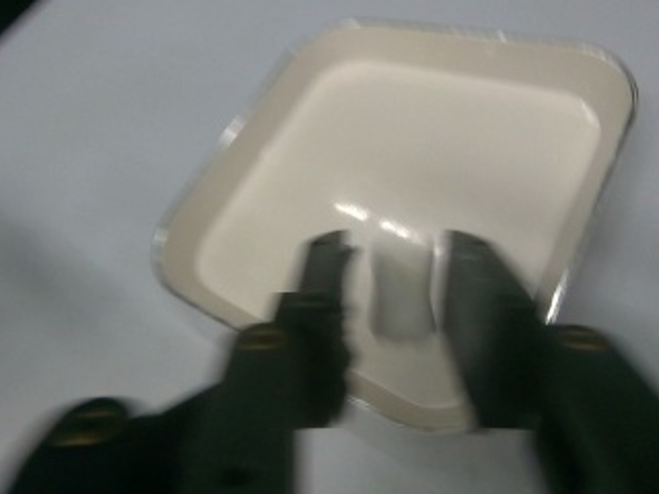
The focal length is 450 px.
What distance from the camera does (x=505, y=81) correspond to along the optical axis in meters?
0.18

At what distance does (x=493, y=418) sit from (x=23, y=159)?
31.9cm

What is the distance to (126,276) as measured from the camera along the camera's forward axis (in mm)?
211

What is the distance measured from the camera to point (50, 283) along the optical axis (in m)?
0.23

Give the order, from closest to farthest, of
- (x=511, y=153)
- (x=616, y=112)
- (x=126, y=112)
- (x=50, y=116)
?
1. (x=616, y=112)
2. (x=511, y=153)
3. (x=126, y=112)
4. (x=50, y=116)

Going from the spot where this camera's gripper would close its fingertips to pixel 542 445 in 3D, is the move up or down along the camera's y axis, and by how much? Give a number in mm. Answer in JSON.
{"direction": "down", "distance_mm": 23}

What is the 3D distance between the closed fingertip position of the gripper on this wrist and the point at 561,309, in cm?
6.7

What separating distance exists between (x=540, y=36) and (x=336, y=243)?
0.16m

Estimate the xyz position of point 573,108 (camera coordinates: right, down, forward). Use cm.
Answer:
(9.4, -5.4, 16.8)

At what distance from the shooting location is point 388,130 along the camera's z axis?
19.7cm

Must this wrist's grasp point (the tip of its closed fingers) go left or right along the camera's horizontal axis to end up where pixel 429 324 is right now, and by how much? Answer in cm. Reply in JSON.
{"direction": "right", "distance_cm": 1.9}

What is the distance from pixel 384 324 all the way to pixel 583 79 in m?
0.12

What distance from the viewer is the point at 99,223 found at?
0.772 feet

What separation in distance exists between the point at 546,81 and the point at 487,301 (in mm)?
133

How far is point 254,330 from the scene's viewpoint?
0.249 feet

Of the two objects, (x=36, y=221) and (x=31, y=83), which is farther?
(x=31, y=83)

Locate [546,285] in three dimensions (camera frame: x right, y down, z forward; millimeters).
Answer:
(67, 12, 135)

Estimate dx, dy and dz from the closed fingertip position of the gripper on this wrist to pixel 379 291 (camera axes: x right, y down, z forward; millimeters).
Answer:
(4, 10, 50)

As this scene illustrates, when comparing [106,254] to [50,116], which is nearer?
[106,254]

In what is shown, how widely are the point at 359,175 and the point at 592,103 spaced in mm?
93

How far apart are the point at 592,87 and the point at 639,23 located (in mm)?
50

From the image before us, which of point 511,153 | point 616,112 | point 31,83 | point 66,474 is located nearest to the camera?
point 66,474

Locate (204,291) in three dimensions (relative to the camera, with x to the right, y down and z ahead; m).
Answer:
(-0.050, 0.018, 0.184)

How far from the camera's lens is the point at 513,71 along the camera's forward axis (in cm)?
17.9

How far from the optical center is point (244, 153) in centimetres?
20.8

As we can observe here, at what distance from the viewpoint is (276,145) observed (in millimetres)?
216

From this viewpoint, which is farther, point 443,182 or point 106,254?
point 106,254
